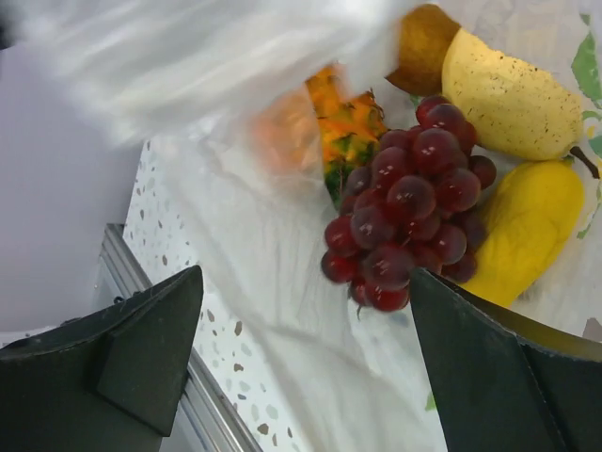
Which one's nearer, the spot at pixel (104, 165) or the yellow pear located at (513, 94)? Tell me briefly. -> Looks like the yellow pear located at (513, 94).
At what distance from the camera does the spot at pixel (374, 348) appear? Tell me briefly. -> Around 0.312 m.
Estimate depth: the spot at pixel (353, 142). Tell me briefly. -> About 0.233 m from the camera.
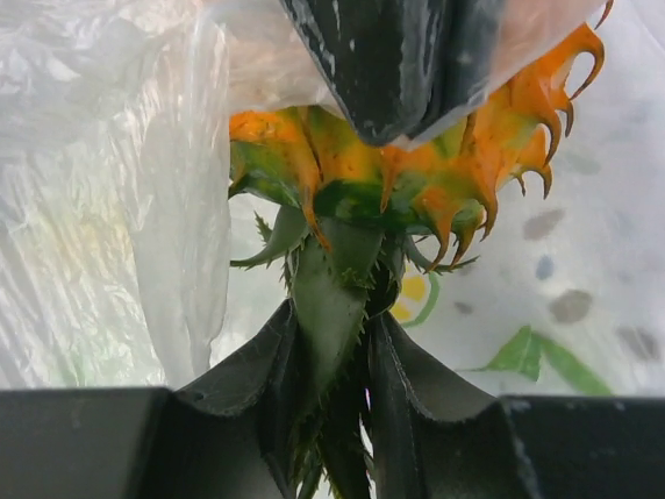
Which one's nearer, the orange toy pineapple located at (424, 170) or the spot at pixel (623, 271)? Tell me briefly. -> Looks like the orange toy pineapple located at (424, 170).
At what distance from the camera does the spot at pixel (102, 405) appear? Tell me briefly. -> Around 0.033 m.
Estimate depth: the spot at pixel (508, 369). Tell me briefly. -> About 0.211 m from the camera.
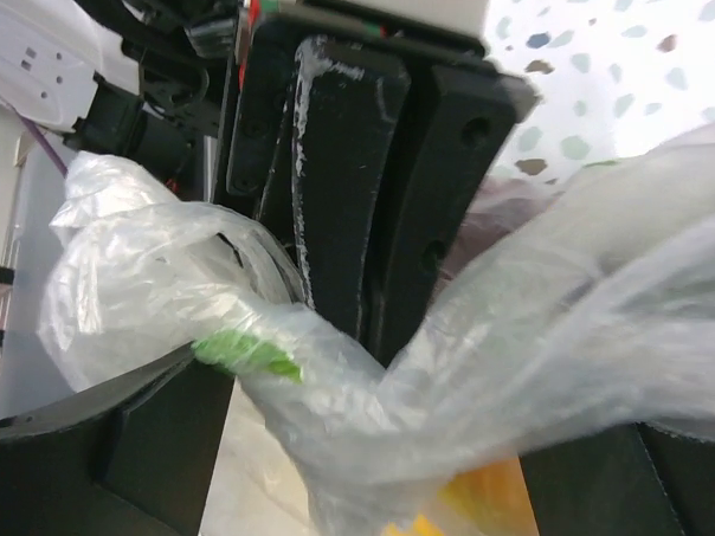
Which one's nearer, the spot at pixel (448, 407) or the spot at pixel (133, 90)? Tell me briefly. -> Looks like the spot at pixel (448, 407).
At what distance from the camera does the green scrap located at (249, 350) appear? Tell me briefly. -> Around 0.111 m.
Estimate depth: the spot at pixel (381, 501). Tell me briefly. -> About 0.115 m from the camera.
